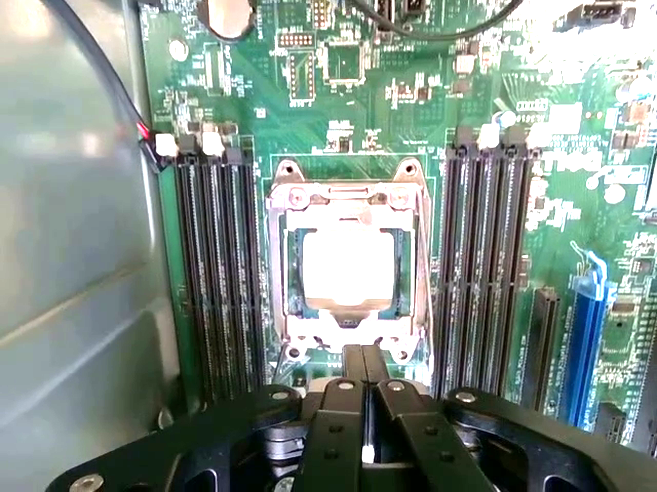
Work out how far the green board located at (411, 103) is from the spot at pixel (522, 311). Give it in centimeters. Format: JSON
{"answer_cm": 11.6}
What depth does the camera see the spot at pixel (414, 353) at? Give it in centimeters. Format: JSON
{"answer_cm": 21.1}
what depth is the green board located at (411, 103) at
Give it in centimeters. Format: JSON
{"answer_cm": 17.9}
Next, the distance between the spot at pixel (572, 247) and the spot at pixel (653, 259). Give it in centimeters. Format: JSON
{"answer_cm": 3.9}
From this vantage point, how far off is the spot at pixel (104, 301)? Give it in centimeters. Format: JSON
{"answer_cm": 15.9}
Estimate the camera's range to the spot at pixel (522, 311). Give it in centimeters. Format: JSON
{"answer_cm": 20.3}
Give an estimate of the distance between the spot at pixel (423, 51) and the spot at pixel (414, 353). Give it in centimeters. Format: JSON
{"answer_cm": 14.5}
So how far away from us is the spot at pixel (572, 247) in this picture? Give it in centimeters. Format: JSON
{"answer_cm": 19.2}
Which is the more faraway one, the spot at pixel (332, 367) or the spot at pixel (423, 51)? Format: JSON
{"answer": "spot at pixel (332, 367)"}
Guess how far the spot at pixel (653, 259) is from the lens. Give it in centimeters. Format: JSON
{"answer_cm": 19.1}
